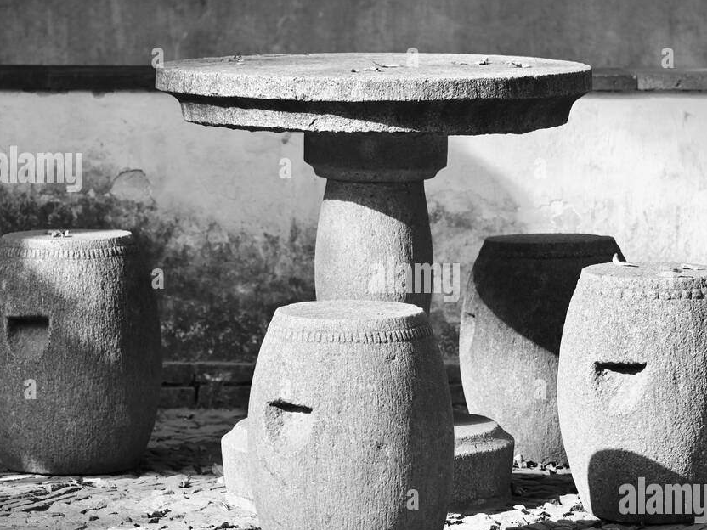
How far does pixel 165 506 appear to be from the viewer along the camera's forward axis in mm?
5683

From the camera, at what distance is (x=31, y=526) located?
215 inches

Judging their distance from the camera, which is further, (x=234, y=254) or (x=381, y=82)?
(x=234, y=254)

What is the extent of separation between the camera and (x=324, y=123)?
5.20m

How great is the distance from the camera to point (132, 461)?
620 centimetres

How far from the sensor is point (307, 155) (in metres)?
5.86

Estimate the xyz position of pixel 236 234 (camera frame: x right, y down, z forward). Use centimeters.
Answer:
(-51, -13, 741)

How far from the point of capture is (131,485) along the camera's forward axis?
5.97 m

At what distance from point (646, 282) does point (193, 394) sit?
2666 mm

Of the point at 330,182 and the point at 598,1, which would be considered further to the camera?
the point at 598,1

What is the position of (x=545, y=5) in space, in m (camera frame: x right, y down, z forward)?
(1.25, -1.68, 11.01)

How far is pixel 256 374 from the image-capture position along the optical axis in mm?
4900

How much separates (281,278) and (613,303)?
240 centimetres

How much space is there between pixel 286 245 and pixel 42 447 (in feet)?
5.75

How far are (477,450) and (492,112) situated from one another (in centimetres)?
115

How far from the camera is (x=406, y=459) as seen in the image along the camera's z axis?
4698 millimetres

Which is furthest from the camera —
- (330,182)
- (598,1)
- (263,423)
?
(598,1)

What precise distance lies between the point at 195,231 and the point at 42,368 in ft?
5.13

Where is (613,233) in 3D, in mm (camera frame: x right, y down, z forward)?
(1119, -138, 7293)

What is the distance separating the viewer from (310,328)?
4.74 m

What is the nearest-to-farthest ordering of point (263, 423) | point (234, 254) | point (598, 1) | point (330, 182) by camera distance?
point (263, 423) < point (330, 182) < point (234, 254) < point (598, 1)

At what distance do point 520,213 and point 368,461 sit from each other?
2.85m
